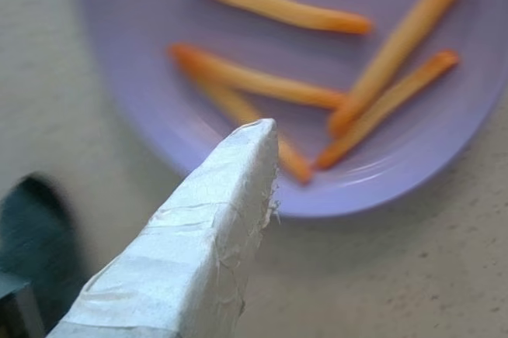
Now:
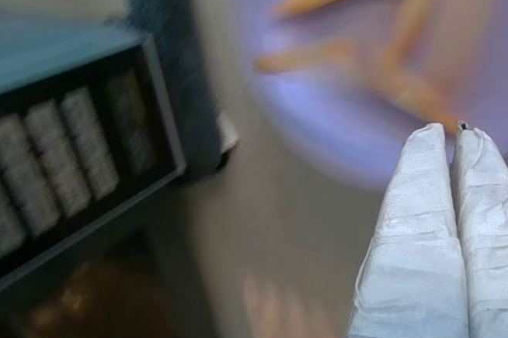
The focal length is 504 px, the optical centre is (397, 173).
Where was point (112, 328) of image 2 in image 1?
out of view
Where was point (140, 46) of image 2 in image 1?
[11, 295]
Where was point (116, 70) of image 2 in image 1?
out of view
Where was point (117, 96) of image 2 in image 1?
out of view
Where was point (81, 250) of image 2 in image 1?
out of view
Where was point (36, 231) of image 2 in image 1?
out of view
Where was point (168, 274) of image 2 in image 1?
out of view
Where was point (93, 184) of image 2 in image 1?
out of view
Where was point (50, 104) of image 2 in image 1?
out of view
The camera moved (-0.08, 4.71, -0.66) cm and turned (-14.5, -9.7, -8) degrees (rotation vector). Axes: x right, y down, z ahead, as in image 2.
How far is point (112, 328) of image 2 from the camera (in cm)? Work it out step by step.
In image 1: out of view, so can't triangulate
Depth by eye ≈ 48.9 cm
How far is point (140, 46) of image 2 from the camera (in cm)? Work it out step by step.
In image 1: (11, 295)
Lens distortion: small
With the camera's turn undone = (11, 295) rotated by (14.5, 9.7, 8) degrees = (133, 117)
Parallax in y = 117 - 46 = 71 px
Pixels from centre = 117 - 173 = -56 px
Depth = (focal length · move down - pixels from centre · move ahead) / parallax = (504 · 4.71 - (-56) · (-0.66)) / 71 = (2373.84 - 36.96) / 71 = 2336.88 / 71 = 32.9 cm
